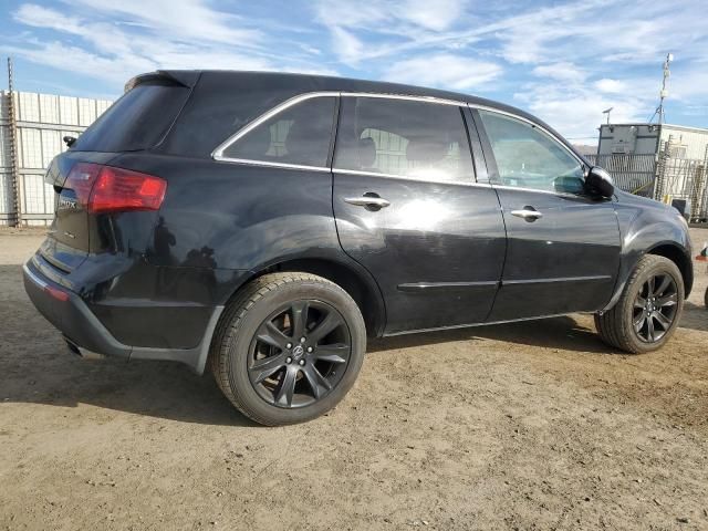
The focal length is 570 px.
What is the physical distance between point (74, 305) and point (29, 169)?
437 inches

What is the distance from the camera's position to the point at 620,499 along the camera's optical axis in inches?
96.7

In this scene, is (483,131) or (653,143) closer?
(483,131)

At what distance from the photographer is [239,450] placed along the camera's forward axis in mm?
2756

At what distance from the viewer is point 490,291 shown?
144 inches

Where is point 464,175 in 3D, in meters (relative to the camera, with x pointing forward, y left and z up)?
(3.59, -0.69, 0.57)

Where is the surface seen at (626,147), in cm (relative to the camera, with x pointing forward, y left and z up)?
(2041, -973, 421)

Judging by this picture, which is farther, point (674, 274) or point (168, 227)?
point (674, 274)

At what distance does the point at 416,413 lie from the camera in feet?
10.7

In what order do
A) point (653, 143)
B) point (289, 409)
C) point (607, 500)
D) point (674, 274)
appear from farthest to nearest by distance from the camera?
point (653, 143) → point (674, 274) → point (289, 409) → point (607, 500)

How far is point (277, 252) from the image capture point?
9.36ft

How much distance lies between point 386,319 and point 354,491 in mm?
1102

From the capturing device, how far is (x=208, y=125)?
112 inches

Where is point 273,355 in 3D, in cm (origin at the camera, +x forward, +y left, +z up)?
(298, 42, -47)

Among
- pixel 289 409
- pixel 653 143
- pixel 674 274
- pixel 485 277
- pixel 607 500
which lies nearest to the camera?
pixel 607 500

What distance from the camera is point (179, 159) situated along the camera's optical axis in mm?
2725

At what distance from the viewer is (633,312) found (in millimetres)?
4500

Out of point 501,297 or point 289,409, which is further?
point 501,297

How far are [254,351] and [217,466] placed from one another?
0.58 m

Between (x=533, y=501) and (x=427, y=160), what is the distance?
1.97 m

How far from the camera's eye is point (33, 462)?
2.59 metres

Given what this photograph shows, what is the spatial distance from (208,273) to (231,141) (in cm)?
69

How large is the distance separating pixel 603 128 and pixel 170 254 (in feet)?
70.4
